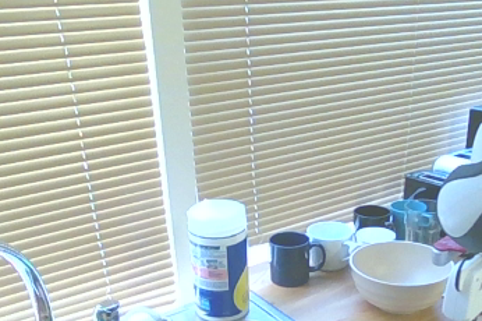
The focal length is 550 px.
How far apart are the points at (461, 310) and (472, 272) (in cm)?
5.1
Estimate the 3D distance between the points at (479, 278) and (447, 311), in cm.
5.9
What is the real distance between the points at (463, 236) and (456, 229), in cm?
1.1
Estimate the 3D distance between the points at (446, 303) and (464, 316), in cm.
2.7
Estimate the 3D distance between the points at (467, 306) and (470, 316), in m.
0.021
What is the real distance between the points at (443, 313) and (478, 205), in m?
0.202
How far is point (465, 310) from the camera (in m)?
0.704
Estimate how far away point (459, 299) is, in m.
0.706
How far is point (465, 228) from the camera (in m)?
0.594
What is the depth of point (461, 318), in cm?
71.0
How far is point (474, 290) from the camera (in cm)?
70.3
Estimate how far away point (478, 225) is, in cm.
58.1
